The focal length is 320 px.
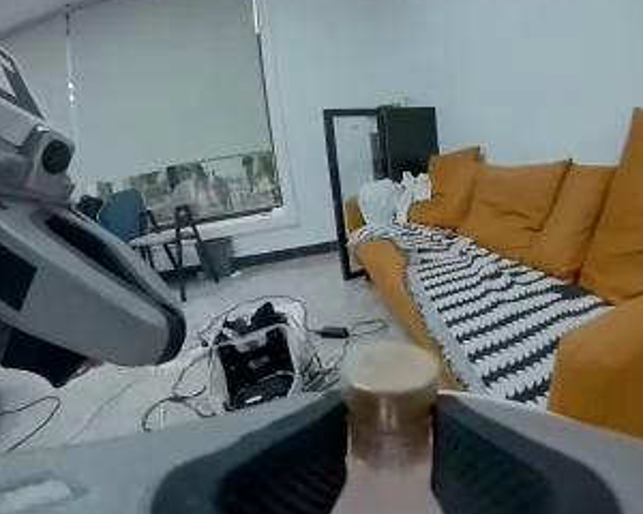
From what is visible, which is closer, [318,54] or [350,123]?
[350,123]

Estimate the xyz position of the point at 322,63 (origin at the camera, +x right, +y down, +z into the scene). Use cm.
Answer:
(-4.0, -173.9, 262.8)

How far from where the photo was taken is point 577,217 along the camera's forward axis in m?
0.757

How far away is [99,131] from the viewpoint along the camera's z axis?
9.129ft

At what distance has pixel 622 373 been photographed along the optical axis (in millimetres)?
266

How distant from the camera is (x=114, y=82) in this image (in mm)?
2660

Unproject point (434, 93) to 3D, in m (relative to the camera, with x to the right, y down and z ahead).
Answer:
(0.748, -1.136, 1.956)

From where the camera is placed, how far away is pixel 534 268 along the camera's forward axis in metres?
0.873

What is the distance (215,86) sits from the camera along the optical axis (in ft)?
9.115

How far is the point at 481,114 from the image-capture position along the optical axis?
1.489m

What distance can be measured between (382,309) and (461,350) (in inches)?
44.94

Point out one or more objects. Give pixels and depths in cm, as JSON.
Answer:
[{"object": "tan cap", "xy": [389, 388], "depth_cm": 9.6}]

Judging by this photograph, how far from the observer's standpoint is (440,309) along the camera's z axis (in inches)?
32.29

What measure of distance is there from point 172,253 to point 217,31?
2095 mm

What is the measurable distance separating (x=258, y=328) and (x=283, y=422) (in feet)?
4.521

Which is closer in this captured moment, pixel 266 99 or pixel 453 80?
pixel 453 80

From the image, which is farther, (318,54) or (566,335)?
(318,54)

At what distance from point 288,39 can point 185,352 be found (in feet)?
8.568
